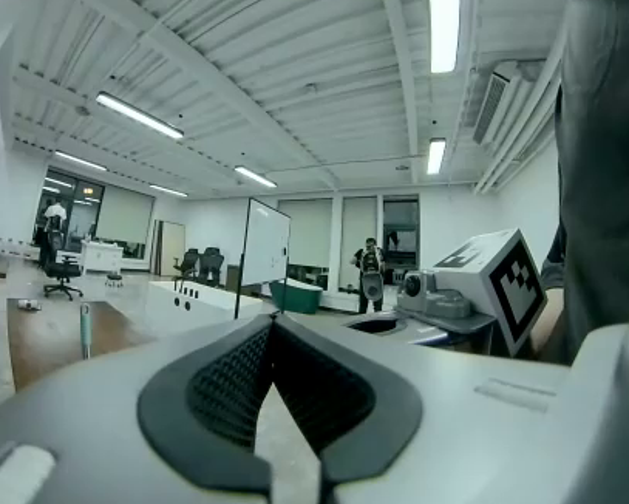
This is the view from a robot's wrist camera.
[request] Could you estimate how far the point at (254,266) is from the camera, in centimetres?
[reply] 240.8 centimetres
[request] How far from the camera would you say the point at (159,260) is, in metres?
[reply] 4.972 metres
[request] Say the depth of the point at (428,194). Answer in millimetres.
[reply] 4501 millimetres
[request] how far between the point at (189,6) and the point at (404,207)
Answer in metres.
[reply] 4.789 metres
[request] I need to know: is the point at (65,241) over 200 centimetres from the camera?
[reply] yes
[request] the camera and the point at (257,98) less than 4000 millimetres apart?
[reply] yes
